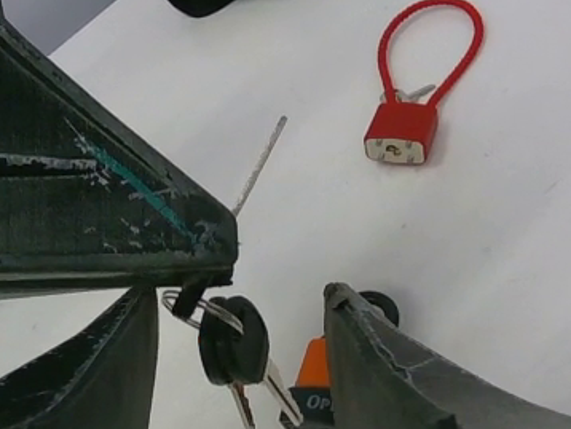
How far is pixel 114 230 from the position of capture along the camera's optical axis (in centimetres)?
12.7

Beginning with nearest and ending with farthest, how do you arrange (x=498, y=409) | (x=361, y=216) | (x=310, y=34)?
(x=498, y=409) → (x=361, y=216) → (x=310, y=34)

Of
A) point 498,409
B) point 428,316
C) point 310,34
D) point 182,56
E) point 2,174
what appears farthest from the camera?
point 182,56

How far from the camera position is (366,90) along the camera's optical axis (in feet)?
1.29

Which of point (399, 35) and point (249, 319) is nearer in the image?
point (249, 319)

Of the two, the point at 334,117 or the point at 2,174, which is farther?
the point at 334,117

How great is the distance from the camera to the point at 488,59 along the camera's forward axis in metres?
0.37

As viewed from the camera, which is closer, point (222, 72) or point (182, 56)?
point (222, 72)

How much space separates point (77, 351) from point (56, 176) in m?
0.04

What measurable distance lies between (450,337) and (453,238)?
0.05 metres

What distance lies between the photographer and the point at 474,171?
0.33 meters

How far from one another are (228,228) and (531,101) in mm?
257

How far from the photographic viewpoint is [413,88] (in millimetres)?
379

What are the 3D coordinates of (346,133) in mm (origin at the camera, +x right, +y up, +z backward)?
(36, 49, -377)

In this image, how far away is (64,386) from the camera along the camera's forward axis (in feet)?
0.27

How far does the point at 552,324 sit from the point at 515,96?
0.453 ft

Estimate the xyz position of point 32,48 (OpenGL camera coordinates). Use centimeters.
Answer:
(-5.3, 3.5, -12.8)

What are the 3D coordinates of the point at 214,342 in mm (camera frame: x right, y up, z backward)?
(-17, -31, -148)

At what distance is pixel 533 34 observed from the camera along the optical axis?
0.37 metres

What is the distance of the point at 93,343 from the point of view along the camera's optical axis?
100 mm

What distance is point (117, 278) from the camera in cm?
12.7

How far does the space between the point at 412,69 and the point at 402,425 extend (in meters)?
0.34

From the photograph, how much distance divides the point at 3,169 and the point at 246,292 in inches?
8.60
